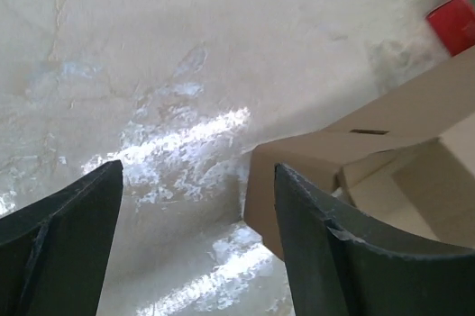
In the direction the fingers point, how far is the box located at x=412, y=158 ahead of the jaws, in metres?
About 0.019 m.

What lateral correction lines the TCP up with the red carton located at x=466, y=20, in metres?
Right 0.236 m.

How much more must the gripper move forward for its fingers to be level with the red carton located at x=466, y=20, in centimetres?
About 19.0 cm.

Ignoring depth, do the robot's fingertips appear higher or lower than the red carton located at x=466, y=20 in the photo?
Lower.

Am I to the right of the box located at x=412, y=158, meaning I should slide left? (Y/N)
N.

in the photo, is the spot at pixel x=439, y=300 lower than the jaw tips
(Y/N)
Y.

